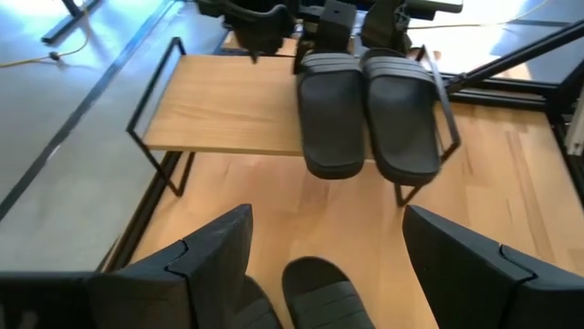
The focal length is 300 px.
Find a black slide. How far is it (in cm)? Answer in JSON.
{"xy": [323, 300], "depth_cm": 37.4}
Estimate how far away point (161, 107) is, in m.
0.44
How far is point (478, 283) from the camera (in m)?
0.06
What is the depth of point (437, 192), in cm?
51.8
